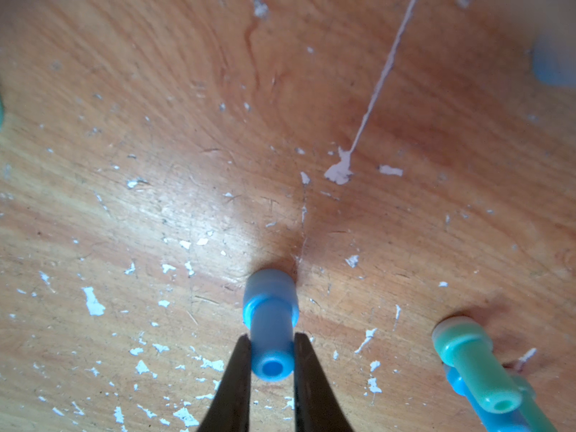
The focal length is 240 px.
[request] Looking at this photo, what's the depth of the blue stamp at <270, 310>? Reply in plain English.
[reply] The distance between the lens and the blue stamp at <270, 310> is 0.099 metres.
[request] Farther one, the spot at <449, 341> or the spot at <211, 395>? Reply in plain English.
[reply] Ranking the spot at <449, 341> and the spot at <211, 395> by depth, the farther comes out as the spot at <211, 395>.
[request] Work out how far the spot at <61, 388> is from the camera's viewpoint. Reply in plain English.
[reply] The spot at <61, 388> appears at a camera distance of 0.154 metres.
[request] How much further from the camera does the spot at <39, 310> appear to be than the spot at <376, 34>? Reply in plain English.
[reply] From the camera, the spot at <39, 310> is more distant than the spot at <376, 34> by 0.044 metres.
[request] The spot at <434, 283> — depth? Reply in plain English.
[reply] In camera coordinates, the spot at <434, 283> has a depth of 0.128 metres.
[request] what depth is the spot at <212, 356> at
Reply in plain English.
[reply] In this image, the depth of the spot at <212, 356> is roughly 0.145 metres.
